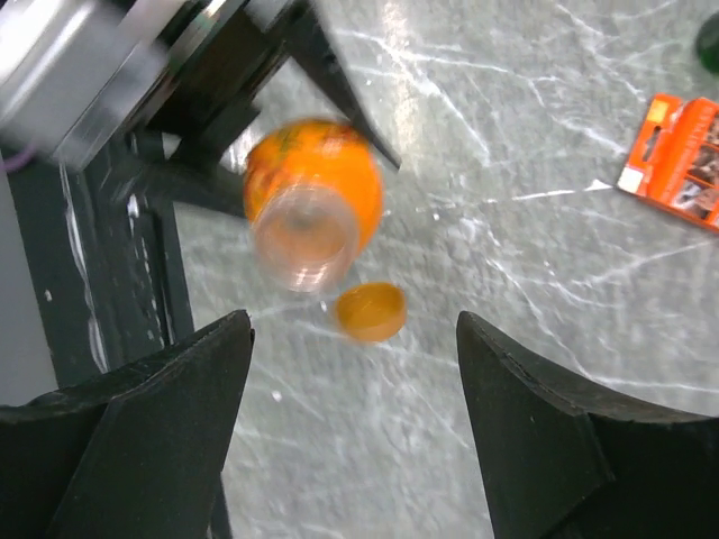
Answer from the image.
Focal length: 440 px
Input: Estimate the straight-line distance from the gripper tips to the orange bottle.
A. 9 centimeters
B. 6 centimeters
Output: B.
